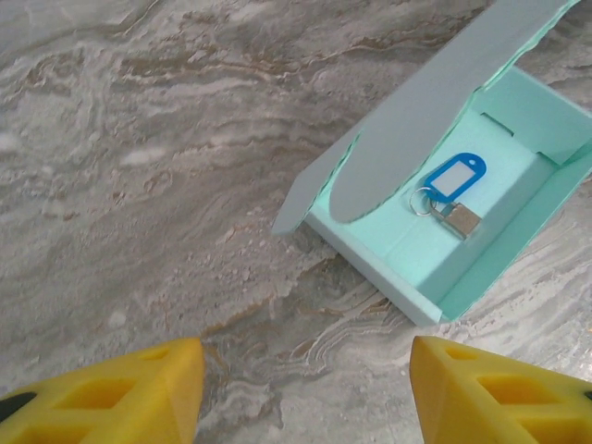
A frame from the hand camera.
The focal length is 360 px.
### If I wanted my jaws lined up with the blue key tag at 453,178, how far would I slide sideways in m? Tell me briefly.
Roughly 0.097 metres right for the blue key tag at 453,178.

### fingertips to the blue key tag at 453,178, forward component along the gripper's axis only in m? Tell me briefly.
Estimated 0.158 metres.

